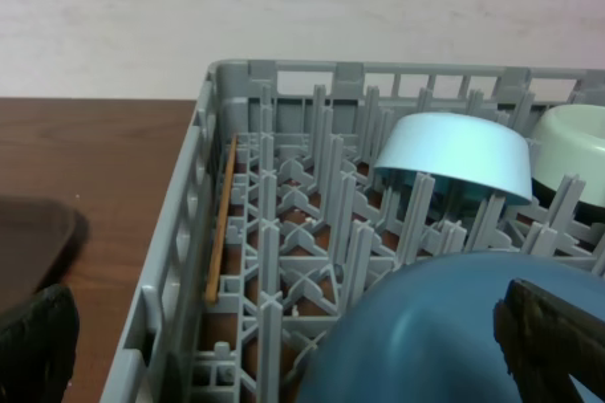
The thin wooden stick lies at roughly 28.8 cm from the camera.
Compared with the fingertips, the thin wooden stick sits off to the side by 4.7 cm left.
